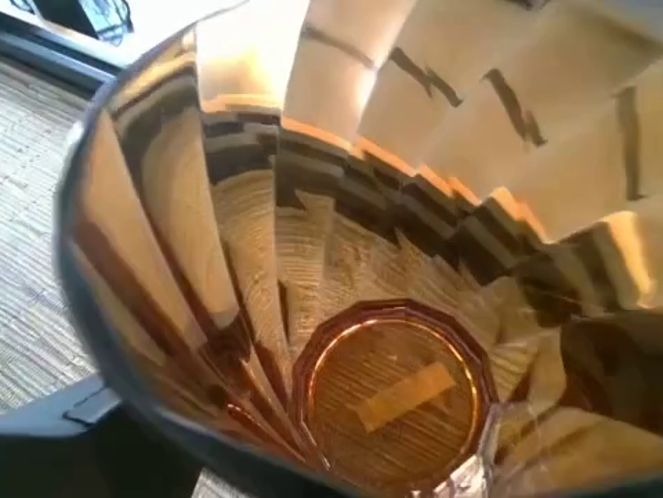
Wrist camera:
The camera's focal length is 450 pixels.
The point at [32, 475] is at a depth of 5.1 cm.
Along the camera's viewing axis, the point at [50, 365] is 16.5 cm out.
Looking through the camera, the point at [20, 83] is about 27.1 cm away.
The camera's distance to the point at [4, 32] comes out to 28.1 cm.
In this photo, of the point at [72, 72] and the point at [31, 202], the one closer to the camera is the point at [31, 202].
